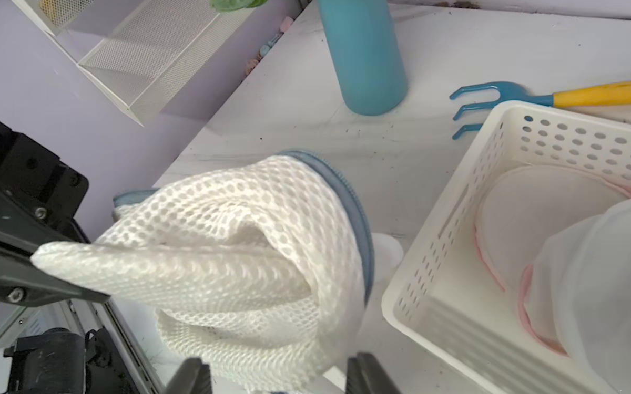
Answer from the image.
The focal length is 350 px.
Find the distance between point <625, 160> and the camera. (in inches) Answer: Roughly 14.5 inches.
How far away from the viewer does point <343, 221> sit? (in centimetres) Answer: About 11.5 centimetres from the camera.
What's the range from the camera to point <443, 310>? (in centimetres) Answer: About 39.5 centimetres.
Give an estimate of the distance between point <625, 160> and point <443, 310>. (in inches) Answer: Approximately 8.5 inches.
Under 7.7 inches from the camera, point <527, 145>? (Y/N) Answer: N
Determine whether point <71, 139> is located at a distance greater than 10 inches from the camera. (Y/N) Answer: Y
